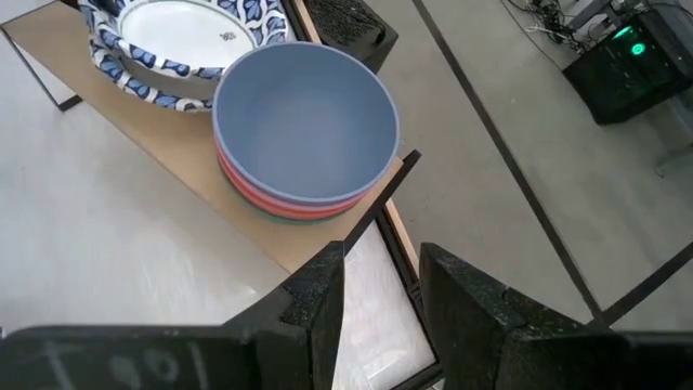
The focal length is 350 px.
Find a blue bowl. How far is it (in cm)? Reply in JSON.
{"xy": [306, 122], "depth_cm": 33.2}
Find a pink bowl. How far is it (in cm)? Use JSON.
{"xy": [287, 210], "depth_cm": 27.3}
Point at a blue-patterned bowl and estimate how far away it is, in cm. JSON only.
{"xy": [258, 16], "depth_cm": 38.0}
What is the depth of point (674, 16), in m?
1.996
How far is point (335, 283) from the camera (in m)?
0.083
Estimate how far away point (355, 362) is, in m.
0.484
